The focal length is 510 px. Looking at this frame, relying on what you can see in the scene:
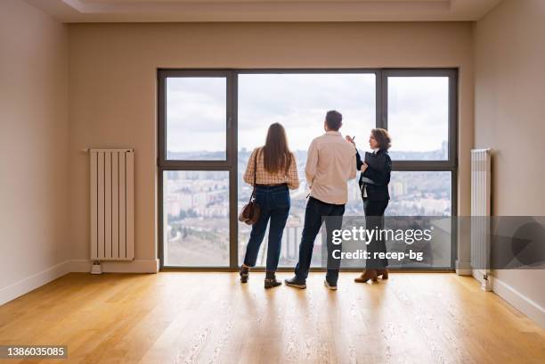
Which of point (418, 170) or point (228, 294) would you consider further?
point (418, 170)

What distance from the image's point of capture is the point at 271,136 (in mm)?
4156

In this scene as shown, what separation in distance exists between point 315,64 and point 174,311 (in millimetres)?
2601

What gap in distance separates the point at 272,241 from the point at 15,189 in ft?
6.87

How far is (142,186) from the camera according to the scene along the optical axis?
4.82 meters

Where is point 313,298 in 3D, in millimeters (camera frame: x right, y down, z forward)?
(309, 887, 3855)

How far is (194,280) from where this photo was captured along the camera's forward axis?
451 cm

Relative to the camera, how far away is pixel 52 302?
377 cm

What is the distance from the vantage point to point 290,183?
416 centimetres

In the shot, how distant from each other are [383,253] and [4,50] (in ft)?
11.3

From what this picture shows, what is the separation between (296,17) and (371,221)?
193 centimetres

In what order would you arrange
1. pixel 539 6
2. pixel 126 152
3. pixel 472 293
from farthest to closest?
pixel 126 152 > pixel 472 293 > pixel 539 6

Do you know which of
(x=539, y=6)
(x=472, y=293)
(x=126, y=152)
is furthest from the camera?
(x=126, y=152)

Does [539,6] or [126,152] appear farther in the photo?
[126,152]

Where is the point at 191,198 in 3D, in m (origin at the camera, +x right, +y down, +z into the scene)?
(-0.80, 0.16, 4.94)

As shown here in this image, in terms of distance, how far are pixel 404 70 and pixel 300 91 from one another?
39.8 inches

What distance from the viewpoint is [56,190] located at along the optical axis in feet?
15.2

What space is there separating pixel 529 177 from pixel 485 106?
42.9 inches

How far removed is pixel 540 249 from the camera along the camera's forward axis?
3.48 m

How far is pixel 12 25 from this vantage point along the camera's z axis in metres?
3.94

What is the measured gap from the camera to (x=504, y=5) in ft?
13.1

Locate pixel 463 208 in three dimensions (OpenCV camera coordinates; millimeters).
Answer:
(1795, 247, 4746)

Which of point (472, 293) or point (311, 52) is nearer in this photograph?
point (472, 293)
